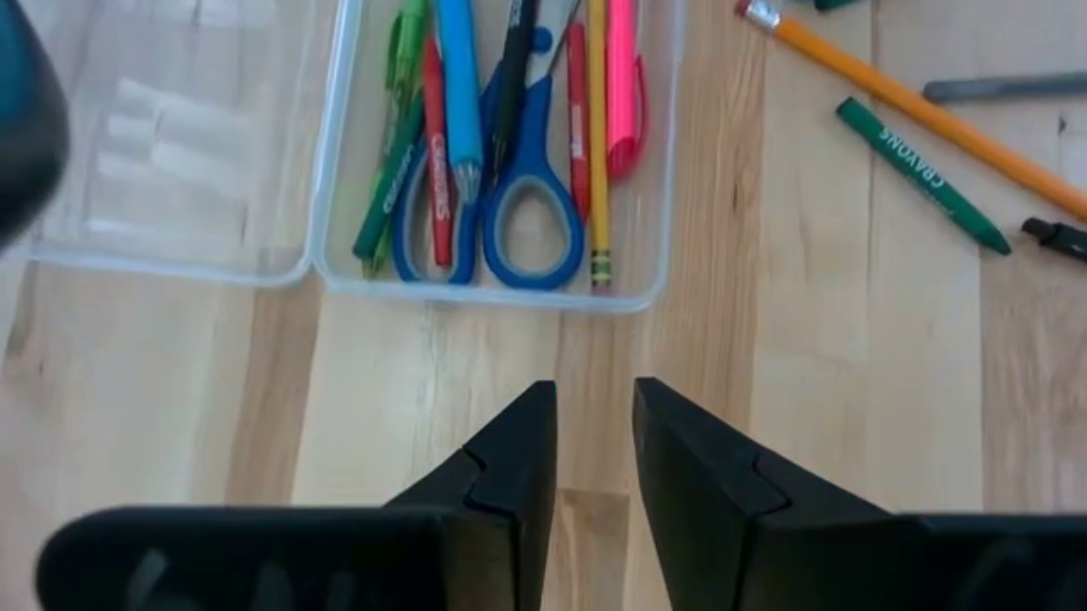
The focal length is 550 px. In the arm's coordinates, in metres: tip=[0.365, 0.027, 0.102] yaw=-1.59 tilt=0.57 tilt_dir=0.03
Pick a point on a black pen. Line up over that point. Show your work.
Black pen: pixel (512, 51)
Spot straight below the gripper: (583, 420)
Error right in the image: about -0.028 m
Error up in the image: about 0.147 m
Image right, in the arm's axes = (cos(yaw), sin(yaw)) = (cos(-1.59), sin(-1.59)) = (-0.019, -1.000)
Image up, in the arm's axes = (-sin(yaw), cos(yaw)) = (1.000, -0.019)
Move = error right * image right + error up * image up = -0.028 * (-0.019, -1.000) + 0.147 * (1.000, -0.019) = (0.148, 0.025) m
Goal = tip + move = (0.365, 0.027) + (0.148, 0.025) = (0.513, 0.052) m
Distance to move = sqrt(0.148^2 + 0.025^2) = 0.150 m
Lined up before the move (within 0.02 m)? 0.150 >= 0.02, so no
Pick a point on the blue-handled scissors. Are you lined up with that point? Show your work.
Blue-handled scissors: pixel (527, 177)
Spot straight below the gripper: (583, 420)
Error right in the image: about -0.021 m
Error up in the image: about 0.094 m
Image right, in the arm's axes = (cos(yaw), sin(yaw)) = (cos(-1.59), sin(-1.59)) = (-0.019, -1.000)
Image up, in the arm's axes = (-sin(yaw), cos(yaw)) = (1.000, -0.019)
Move = error right * image right + error up * image up = -0.021 * (-0.019, -1.000) + 0.094 * (1.000, -0.019) = (0.094, 0.019) m
Goal = tip + move = (0.365, 0.027) + (0.094, 0.019) = (0.459, 0.046) m
Distance to move = sqrt(0.094^2 + 0.019^2) = 0.096 m
Lined up (within 0.02 m)? 0.096 >= 0.02, so no
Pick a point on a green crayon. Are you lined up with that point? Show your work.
Green crayon: pixel (895, 151)
Spot straight below the gripper: (583, 420)
Error right in the image: about 0.128 m
Error up in the image: about 0.106 m
Image right, in the arm's axes = (cos(yaw), sin(yaw)) = (cos(-1.59), sin(-1.59)) = (-0.019, -1.000)
Image up, in the arm's axes = (-sin(yaw), cos(yaw)) = (1.000, -0.019)
Move = error right * image right + error up * image up = 0.128 * (-0.019, -1.000) + 0.106 * (1.000, -0.019) = (0.104, -0.130) m
Goal = tip + move = (0.365, 0.027) + (0.104, -0.130) = (0.469, -0.103) m
Distance to move = sqrt(0.104^2 + (-0.130)^2) = 0.166 m
Lined up (within 0.02 m)? 0.166 >= 0.02, so no
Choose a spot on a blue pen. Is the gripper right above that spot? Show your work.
Blue pen: pixel (466, 151)
Spot straight below the gripper: (583, 420)
Error right in the image: about -0.043 m
Error up in the image: about 0.098 m
Image right, in the arm's axes = (cos(yaw), sin(yaw)) = (cos(-1.59), sin(-1.59)) = (-0.019, -1.000)
Image up, in the arm's axes = (-sin(yaw), cos(yaw)) = (1.000, -0.019)
Move = error right * image right + error up * image up = -0.043 * (-0.019, -1.000) + 0.098 * (1.000, -0.019) = (0.099, 0.041) m
Goal = tip + move = (0.365, 0.027) + (0.099, 0.041) = (0.464, 0.068) m
Distance to move = sqrt(0.099^2 + 0.041^2) = 0.107 m
Lined up (within 0.02 m)? 0.107 >= 0.02, so no
